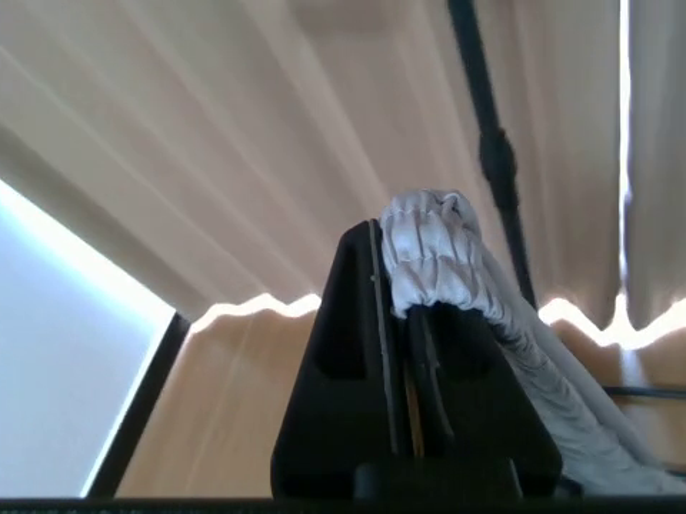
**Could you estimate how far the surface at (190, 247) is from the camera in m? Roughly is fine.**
1.4 meters

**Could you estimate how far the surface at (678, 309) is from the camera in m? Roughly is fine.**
1.0 meters

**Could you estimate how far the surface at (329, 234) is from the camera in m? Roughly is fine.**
1.2 meters

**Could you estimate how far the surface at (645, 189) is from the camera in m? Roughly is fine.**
0.8 meters

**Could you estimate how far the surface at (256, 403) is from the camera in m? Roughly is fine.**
1.5 meters

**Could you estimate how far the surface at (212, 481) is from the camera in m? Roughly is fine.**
1.4 meters

